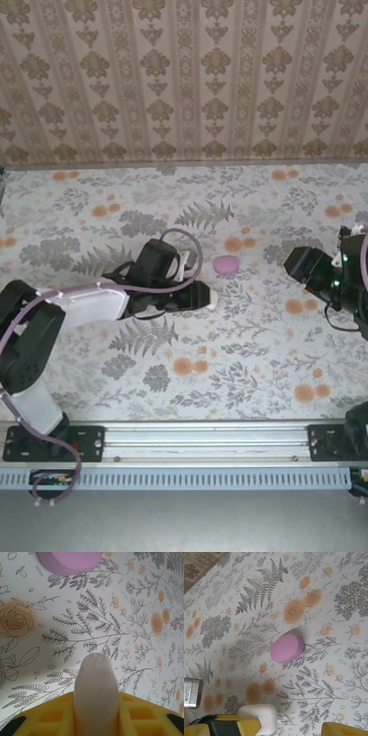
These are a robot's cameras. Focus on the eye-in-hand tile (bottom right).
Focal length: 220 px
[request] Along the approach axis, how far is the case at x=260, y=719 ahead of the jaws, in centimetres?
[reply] Approximately 17.4 centimetres
